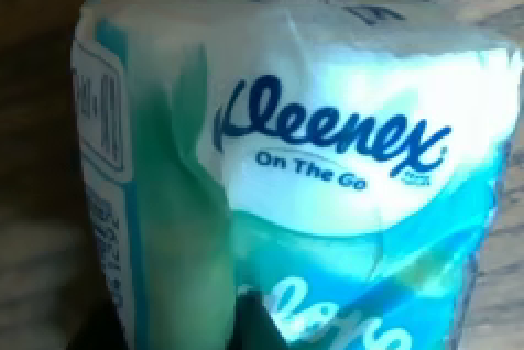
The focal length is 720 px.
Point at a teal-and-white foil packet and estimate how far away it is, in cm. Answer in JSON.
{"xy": [296, 119], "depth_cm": 7.5}
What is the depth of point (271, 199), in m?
0.080
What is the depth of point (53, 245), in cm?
11.2
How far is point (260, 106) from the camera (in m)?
0.074
